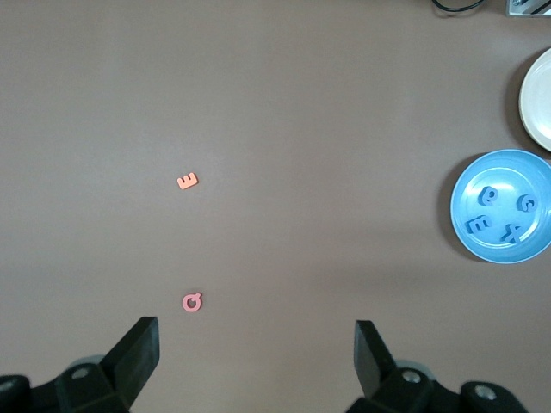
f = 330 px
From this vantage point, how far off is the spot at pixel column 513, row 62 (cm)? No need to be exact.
Around 58 cm.
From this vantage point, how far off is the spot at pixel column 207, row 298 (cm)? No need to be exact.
Around 60 cm.
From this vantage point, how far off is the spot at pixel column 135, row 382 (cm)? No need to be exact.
Around 13 cm.
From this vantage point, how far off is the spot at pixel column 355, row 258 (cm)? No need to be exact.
Around 60 cm.
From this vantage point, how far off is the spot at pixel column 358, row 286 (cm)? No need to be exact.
Around 60 cm.
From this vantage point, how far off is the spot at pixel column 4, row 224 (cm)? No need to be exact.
Around 60 cm.
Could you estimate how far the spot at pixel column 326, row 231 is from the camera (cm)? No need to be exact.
Around 60 cm.
